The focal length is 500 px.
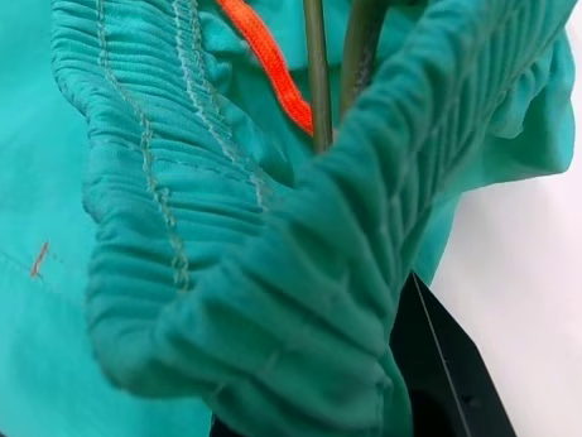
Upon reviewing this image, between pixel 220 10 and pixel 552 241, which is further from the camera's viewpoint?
pixel 552 241

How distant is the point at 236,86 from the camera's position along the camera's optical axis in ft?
0.350

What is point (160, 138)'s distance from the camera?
0.080 m

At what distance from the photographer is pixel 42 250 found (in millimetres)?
124

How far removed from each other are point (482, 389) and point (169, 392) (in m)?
0.040

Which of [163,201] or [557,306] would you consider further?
[557,306]

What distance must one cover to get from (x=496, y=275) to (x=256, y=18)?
13.5 cm

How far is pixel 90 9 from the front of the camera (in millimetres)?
96

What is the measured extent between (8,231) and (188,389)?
3.46 inches

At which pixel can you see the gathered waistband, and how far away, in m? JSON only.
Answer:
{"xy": [294, 268], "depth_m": 0.063}

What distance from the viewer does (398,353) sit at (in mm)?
69

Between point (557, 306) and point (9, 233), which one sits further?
point (557, 306)

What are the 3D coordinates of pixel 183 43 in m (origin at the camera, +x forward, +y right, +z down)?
(0.101, -0.022, -0.036)

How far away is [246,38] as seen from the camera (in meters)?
0.105

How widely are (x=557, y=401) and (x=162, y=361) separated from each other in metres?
0.181

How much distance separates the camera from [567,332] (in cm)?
19.4

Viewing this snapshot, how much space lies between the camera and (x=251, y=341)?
0.207 ft

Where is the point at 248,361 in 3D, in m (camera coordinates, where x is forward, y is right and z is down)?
(0.064, -0.005, 0.018)
